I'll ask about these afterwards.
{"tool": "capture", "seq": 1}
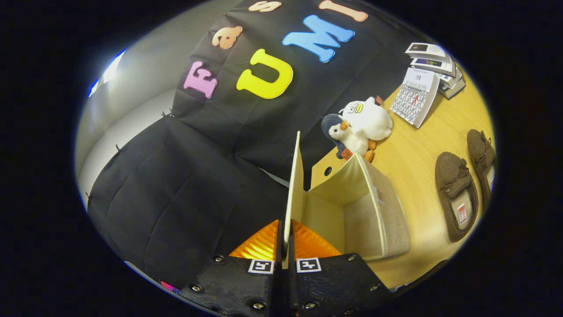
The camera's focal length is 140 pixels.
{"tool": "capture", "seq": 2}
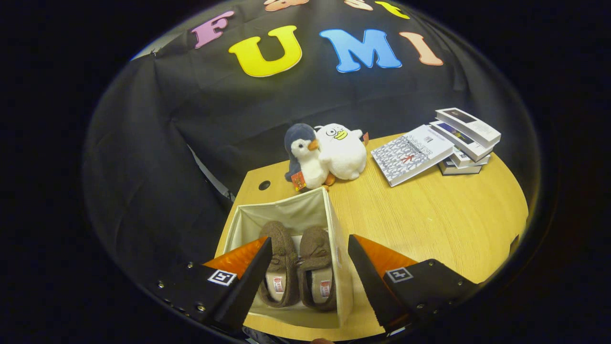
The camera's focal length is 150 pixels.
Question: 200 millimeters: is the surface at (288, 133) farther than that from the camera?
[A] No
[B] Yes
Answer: [B]

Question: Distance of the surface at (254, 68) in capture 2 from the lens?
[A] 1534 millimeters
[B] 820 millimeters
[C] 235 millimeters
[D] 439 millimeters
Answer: [D]

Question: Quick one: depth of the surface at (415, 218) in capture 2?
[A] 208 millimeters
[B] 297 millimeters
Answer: [B]

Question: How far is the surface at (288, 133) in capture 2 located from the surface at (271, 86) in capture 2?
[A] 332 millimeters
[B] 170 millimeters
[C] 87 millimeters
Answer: [A]

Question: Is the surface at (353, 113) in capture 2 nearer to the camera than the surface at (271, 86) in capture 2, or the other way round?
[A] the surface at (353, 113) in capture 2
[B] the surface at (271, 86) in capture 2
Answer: [B]

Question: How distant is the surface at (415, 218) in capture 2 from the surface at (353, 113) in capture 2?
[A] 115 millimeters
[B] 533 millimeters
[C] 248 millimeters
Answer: [B]

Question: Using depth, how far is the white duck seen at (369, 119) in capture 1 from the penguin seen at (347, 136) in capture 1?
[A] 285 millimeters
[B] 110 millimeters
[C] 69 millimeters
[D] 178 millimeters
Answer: [B]

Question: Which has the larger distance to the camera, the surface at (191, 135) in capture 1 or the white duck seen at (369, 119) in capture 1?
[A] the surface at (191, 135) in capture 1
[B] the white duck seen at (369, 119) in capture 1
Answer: [A]

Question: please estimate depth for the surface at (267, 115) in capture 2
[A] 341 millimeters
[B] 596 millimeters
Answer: [B]

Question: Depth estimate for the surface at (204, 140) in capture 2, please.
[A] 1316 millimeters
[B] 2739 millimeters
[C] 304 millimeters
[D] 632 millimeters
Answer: [D]

